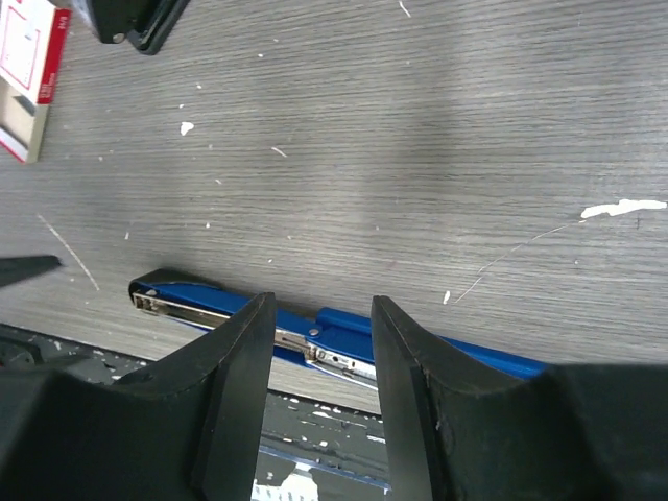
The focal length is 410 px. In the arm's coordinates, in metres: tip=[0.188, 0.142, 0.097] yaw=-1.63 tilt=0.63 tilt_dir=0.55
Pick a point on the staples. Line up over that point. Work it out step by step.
Staples: pixel (31, 73)
Going straight down, the gripper lands at: (388, 233)
Gap right in the image ≈ -0.240 m
Gap up in the image ≈ 0.087 m
Image right, in the arm's axes = (cos(yaw), sin(yaw)) = (cos(-1.63), sin(-1.63)) = (-0.059, -0.998)
Image up, in the arm's axes = (-sin(yaw), cos(yaw)) = (0.998, -0.059)
Move = gap right × image right + gap up × image up = -0.240 × (-0.059, -0.998) + 0.087 × (0.998, -0.059) = (0.101, 0.234) m
Goal = tip + move = (0.188, 0.142) + (0.101, 0.234) = (0.289, 0.376) m
Length of the move = √(0.101² + 0.234²) = 0.255 m
Lined up before the move (within 0.02 m)? 0.255 ≥ 0.02, so no
